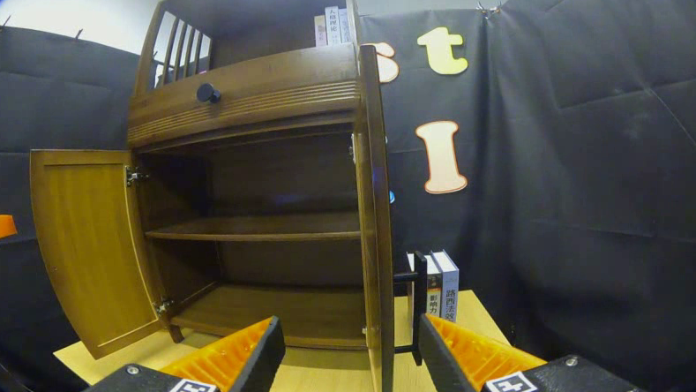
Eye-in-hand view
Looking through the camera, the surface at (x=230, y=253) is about 87.9cm away.
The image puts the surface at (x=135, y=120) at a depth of 52.8cm.
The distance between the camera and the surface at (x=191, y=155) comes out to 77.4cm.
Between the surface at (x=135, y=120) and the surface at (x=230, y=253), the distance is 56.9cm.
